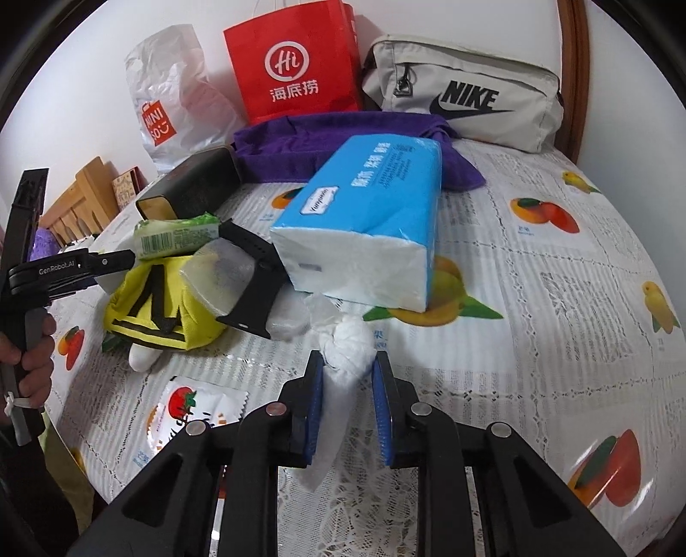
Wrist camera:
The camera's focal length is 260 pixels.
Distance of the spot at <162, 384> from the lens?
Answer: about 14.0 centimeters
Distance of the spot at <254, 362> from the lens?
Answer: about 14.7 centimeters
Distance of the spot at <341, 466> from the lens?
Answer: about 10.5 centimeters
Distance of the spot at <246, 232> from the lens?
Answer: about 23.3 centimeters
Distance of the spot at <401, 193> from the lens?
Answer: about 13.9 centimeters
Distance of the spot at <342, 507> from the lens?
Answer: about 9.0 centimeters
